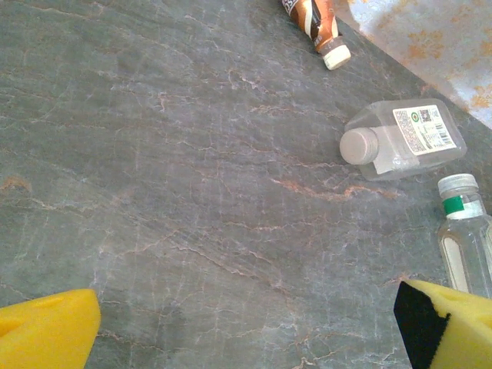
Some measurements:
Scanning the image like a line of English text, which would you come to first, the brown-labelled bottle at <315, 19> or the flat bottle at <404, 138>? The brown-labelled bottle.
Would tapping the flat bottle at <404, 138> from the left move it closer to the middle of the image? No.
